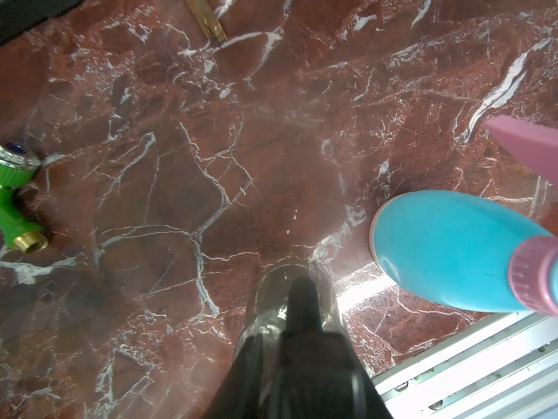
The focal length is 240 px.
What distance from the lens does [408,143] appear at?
0.237 m

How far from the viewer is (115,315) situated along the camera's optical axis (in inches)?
10.53

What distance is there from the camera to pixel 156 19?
26.5 centimetres

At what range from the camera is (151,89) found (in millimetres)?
265

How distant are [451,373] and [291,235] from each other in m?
0.207

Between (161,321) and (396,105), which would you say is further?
(161,321)

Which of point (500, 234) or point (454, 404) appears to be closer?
point (500, 234)

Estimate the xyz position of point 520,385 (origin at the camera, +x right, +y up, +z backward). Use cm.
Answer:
(24.0, -16.3, -22.2)

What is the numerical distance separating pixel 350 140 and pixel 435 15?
0.484ft

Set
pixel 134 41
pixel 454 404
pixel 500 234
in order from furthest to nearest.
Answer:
pixel 134 41 > pixel 454 404 > pixel 500 234

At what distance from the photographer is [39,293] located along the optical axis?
0.276 metres

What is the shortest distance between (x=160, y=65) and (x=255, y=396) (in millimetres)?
299

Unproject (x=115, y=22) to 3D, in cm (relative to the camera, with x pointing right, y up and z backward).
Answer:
(-17.3, 18.7, -26.9)

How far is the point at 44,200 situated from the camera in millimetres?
276

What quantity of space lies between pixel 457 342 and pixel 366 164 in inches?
7.55

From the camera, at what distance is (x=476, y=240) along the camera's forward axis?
0.119 metres

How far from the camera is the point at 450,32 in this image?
0.234 meters
